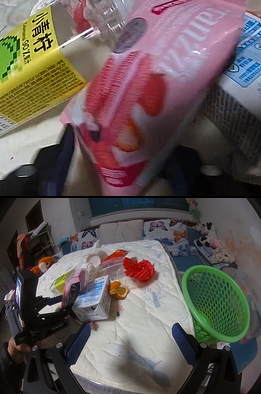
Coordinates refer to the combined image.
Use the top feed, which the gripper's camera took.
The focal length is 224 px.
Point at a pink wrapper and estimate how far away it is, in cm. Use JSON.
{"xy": [152, 79], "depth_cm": 8.5}
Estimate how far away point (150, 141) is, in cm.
8.9
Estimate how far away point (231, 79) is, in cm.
9.7
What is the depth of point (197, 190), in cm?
7.1
